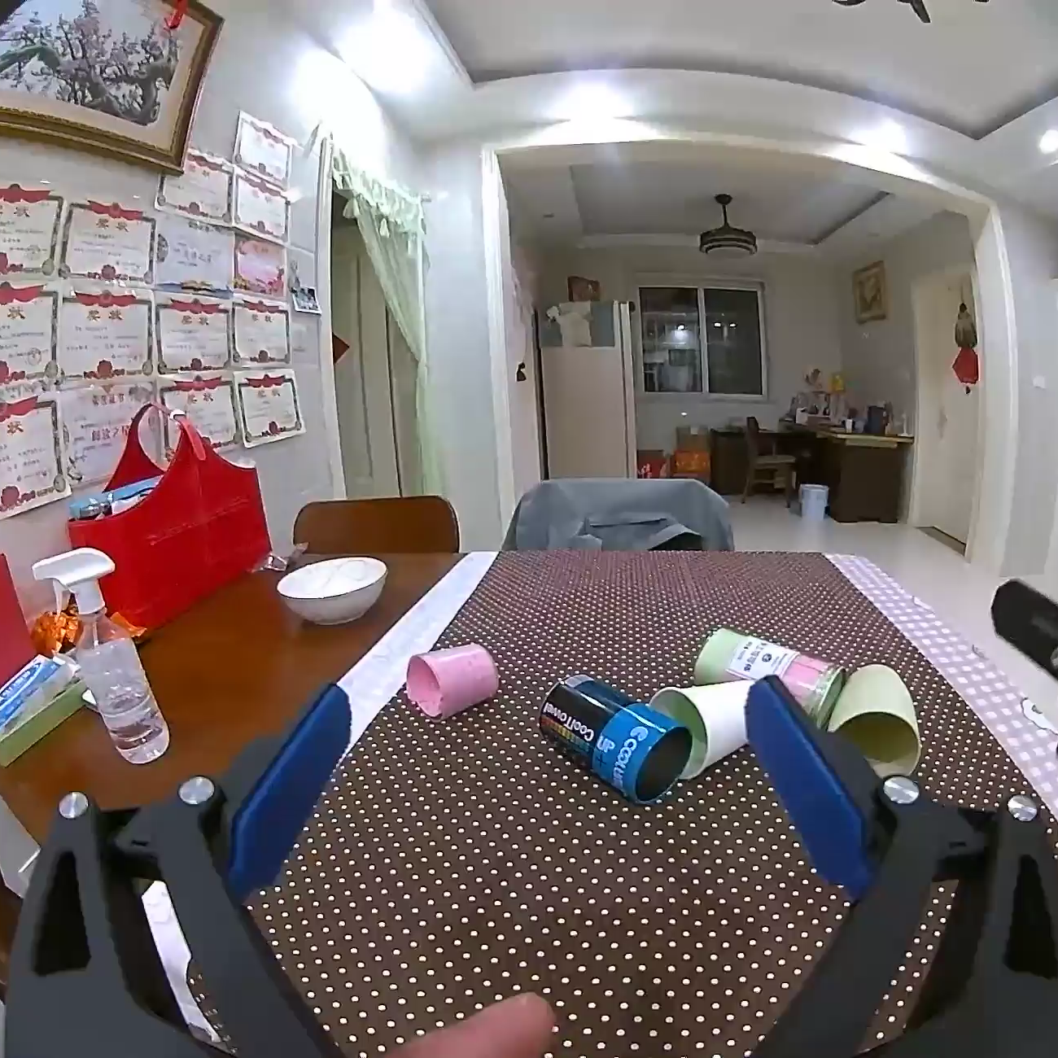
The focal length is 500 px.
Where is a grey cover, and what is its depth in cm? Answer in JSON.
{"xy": [574, 512], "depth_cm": 114.3}
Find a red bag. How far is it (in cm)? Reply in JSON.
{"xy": [195, 534], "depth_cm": 74.3}
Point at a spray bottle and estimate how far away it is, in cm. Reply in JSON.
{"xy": [136, 699], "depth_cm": 35.0}
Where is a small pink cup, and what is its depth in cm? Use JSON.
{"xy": [443, 681], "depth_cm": 43.1}
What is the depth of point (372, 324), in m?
2.24
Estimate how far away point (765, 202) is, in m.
3.04
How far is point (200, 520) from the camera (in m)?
0.75
